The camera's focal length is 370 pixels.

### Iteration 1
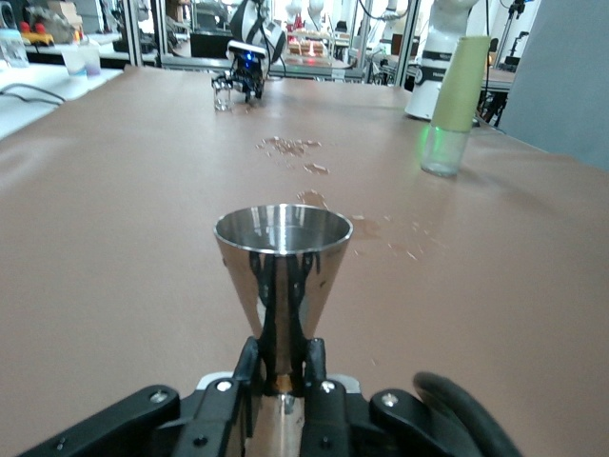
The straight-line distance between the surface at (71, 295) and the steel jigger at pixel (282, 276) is 29.5 centimeters.

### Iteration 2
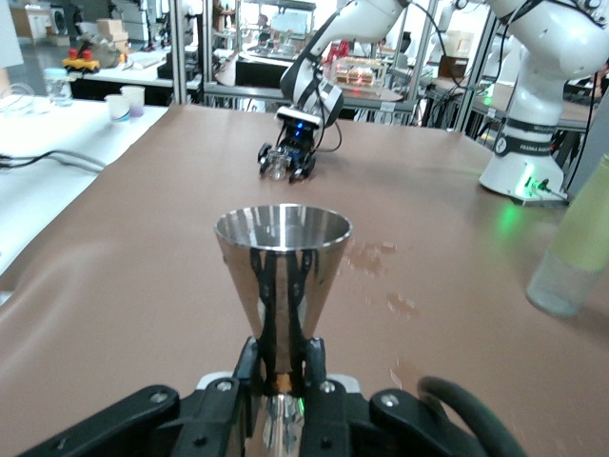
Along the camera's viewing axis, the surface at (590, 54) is 76.1 centimeters out.
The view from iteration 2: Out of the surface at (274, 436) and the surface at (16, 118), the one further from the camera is the surface at (16, 118).
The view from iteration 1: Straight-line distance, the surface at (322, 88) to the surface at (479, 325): 133.3 centimeters.
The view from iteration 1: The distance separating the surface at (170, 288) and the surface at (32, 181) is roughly 33.0 centimeters.
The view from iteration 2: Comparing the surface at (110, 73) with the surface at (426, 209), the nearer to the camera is the surface at (426, 209).
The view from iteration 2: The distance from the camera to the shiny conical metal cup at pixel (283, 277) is 11.3 centimeters.
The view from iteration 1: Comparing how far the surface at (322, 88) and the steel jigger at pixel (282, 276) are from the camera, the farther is the surface at (322, 88).
